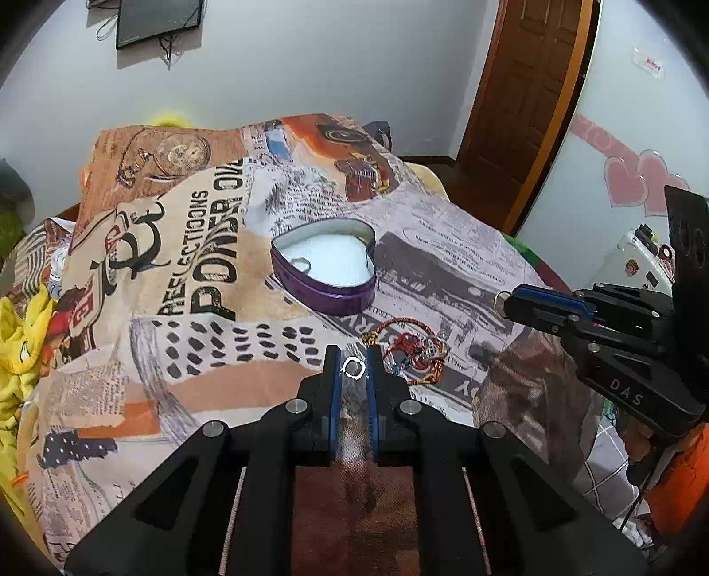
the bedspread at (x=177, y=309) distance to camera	17.7 centimetres
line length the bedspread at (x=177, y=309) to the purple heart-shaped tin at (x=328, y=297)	12.2 centimetres
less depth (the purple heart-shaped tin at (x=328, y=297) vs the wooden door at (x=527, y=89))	the purple heart-shaped tin
